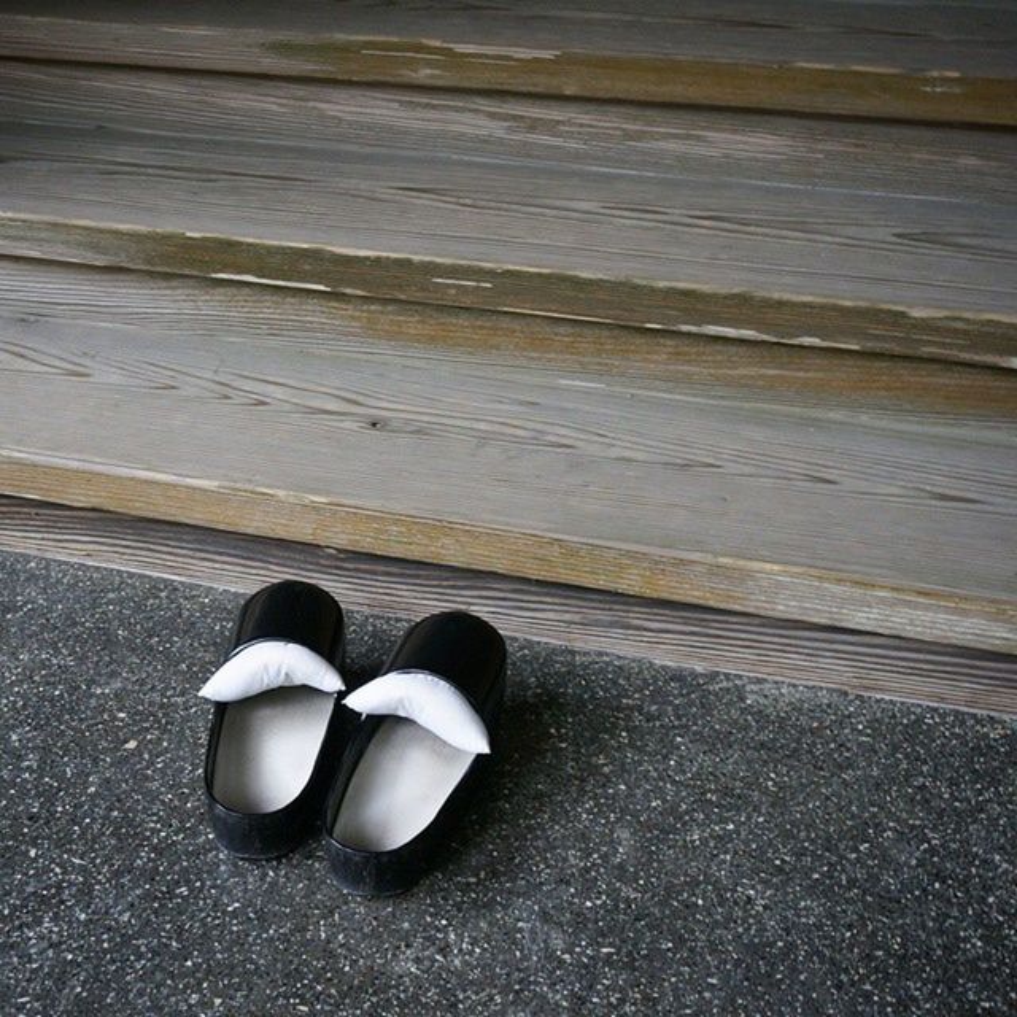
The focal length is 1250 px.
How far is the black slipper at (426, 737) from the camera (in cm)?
120.0
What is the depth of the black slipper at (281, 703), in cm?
124.5
